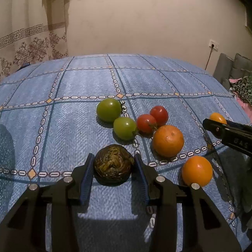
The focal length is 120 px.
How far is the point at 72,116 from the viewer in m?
0.161

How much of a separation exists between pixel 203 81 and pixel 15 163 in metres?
0.481

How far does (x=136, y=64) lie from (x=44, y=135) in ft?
1.021

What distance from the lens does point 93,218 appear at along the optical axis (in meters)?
0.086

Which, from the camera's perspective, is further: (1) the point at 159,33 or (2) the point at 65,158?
(1) the point at 159,33

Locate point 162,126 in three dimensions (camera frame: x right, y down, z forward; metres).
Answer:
(0.043, 0.001, 0.139)

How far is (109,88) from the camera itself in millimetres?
219

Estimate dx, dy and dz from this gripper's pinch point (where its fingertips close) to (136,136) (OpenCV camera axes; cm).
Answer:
(2.8, -2.3, 2.7)

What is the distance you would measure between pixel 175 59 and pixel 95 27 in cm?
73.4

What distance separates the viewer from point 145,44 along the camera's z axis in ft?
2.901

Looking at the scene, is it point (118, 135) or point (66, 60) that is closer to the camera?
point (118, 135)

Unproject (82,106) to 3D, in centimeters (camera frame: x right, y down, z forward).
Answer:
(-6.8, -3.1, 17.8)

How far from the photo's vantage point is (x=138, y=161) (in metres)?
0.104

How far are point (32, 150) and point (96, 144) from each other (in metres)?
0.087

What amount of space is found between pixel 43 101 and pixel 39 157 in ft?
0.366

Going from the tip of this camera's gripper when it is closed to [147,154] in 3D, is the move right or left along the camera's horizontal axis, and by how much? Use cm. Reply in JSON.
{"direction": "right", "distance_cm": 4.0}

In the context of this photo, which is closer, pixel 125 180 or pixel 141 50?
pixel 125 180

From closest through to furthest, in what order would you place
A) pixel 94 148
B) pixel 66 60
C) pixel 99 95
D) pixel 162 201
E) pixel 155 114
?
pixel 162 201 < pixel 94 148 < pixel 155 114 < pixel 99 95 < pixel 66 60

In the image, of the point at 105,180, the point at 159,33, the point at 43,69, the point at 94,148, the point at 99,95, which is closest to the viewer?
the point at 105,180

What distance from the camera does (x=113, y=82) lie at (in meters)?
0.236

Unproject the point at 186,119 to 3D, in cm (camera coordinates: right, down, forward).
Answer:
(10.9, -1.2, 19.4)

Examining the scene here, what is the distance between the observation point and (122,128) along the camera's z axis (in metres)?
0.137

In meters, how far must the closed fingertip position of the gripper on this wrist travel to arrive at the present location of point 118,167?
0.027

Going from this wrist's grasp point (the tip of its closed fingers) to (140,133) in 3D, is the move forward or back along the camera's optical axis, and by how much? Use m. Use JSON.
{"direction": "forward", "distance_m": 0.031}

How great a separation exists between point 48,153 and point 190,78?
1.283ft

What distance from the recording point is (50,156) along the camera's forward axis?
0.116 meters

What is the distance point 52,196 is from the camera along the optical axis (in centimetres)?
5.7
